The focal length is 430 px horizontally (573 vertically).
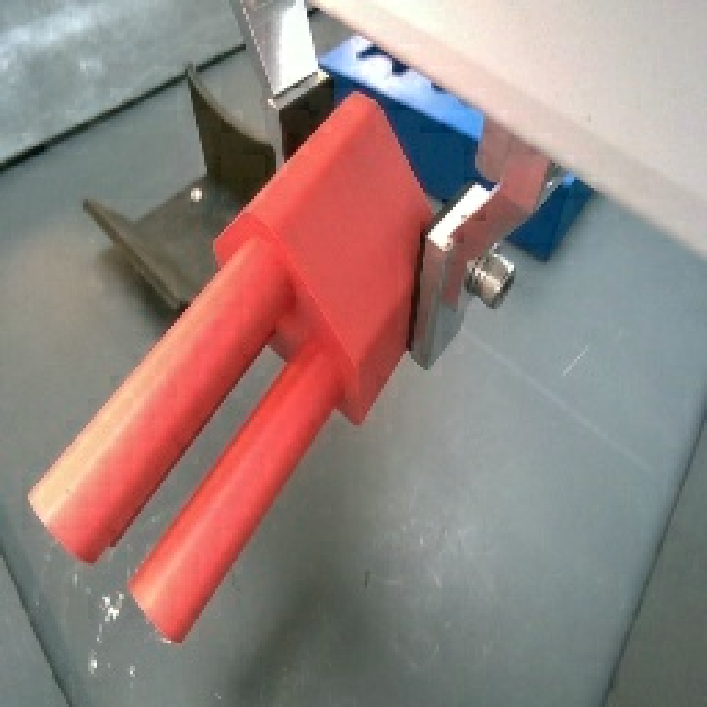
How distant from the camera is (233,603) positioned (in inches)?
7.89

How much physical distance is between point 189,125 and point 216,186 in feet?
0.35

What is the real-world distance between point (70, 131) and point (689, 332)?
0.54 meters

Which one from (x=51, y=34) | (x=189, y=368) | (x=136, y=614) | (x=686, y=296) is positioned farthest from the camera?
(x=51, y=34)

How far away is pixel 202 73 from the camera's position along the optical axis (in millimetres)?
487

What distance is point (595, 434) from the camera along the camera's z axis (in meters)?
0.24

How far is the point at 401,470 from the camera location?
0.765ft

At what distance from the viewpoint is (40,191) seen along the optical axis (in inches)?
14.78

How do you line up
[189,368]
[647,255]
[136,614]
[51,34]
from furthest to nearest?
[51,34]
[647,255]
[136,614]
[189,368]

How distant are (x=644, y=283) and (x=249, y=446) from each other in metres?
0.31

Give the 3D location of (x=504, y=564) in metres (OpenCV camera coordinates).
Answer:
(0.076, 0.076, 0.207)

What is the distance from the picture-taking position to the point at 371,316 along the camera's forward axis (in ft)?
0.37

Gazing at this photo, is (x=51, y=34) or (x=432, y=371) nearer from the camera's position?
(x=432, y=371)

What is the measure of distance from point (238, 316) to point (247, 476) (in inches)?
1.16

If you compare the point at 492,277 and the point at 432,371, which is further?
the point at 432,371

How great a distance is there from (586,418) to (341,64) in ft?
0.94

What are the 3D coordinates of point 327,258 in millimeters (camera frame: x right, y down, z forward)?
(-4, -18, 106)

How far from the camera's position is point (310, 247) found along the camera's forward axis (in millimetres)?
105

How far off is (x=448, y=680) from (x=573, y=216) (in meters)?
0.26

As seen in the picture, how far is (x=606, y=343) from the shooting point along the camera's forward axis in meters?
0.27

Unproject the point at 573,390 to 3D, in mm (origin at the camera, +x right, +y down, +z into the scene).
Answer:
(136, 17, 256)

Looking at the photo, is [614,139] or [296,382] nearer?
[614,139]

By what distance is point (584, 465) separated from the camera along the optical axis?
0.23 metres
